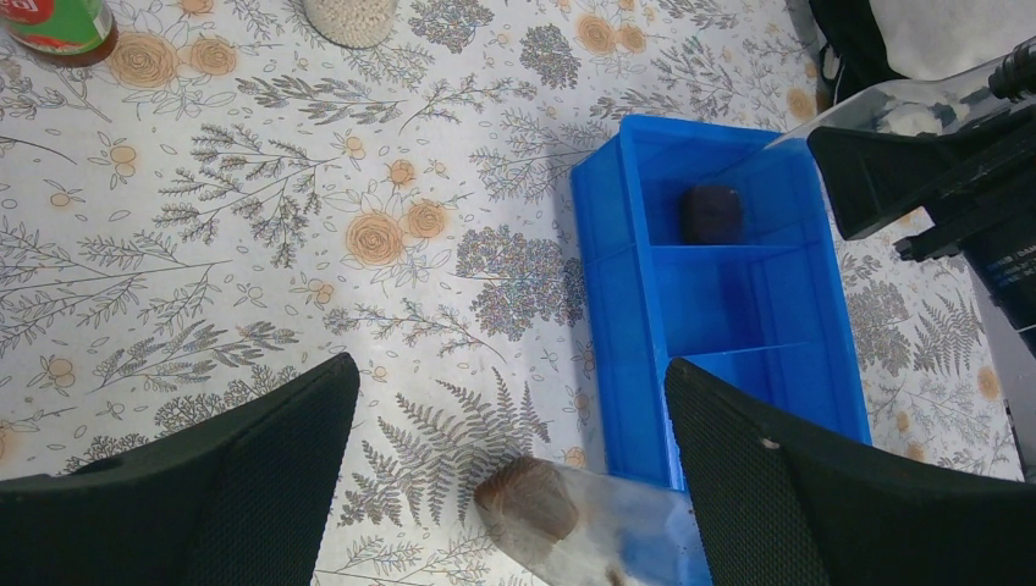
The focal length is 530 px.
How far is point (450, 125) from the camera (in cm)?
40.8
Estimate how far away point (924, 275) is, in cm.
61.7
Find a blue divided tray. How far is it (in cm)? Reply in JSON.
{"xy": [736, 308], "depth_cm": 48.5}
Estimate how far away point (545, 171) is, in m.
0.435
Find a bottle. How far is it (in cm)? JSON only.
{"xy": [62, 29], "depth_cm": 28.5}
